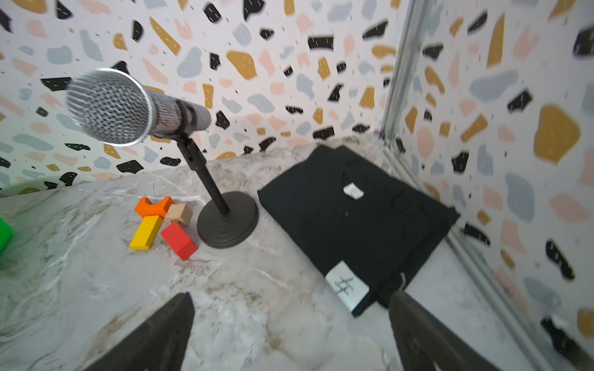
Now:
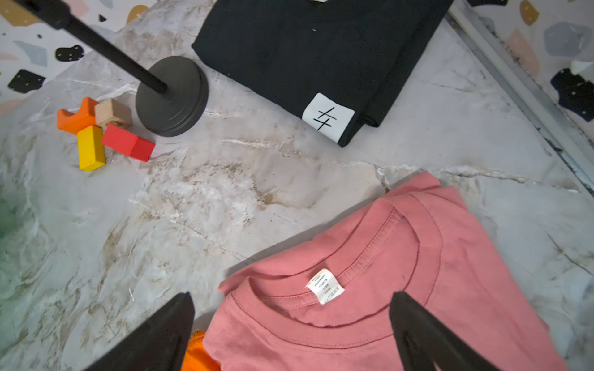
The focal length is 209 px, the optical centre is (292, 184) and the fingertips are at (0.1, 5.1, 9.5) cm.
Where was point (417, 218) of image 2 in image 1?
out of view
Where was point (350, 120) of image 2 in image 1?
[365, 295]
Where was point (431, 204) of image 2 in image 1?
out of view
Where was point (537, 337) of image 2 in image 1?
out of view
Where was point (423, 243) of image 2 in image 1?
out of view
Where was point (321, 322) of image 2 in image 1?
out of view
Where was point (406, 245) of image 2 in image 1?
out of view
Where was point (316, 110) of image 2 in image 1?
[338, 275]
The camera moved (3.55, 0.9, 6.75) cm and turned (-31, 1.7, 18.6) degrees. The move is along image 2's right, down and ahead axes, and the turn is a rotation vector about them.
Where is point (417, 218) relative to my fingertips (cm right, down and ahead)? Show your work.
Match in image 1: out of view, so can't triangulate
Depth ≈ 19.0 cm
Right of the camera ≈ 11.4 cm
Down from the camera ≈ 2.9 cm
From the fingertips = (right, down, depth) − fingertips = (11.4, 2.9, 19.0) − (0.1, 5.1, 9.5) = (11.3, -2.2, 9.5) cm
Between the fingers? no
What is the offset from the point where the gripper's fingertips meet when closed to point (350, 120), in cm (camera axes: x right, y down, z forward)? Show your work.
Match in image 1: (365, 295)
Lens distortion: small, but non-square pixels can throw off triangulation
Depth ≈ 22.7 cm
Right of the camera ≈ 6.3 cm
Down from the camera ≈ -6.5 cm
From the fingertips = (right, down, depth) − fingertips = (6.3, -6.5, 22.7) − (0.1, 5.1, 9.5) = (6.2, -11.6, 13.2) cm
Between the fingers? no
